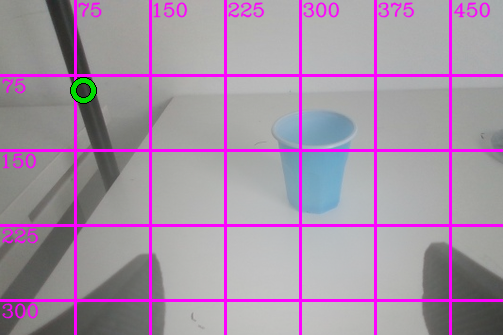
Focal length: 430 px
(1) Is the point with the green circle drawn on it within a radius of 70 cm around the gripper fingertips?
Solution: yes
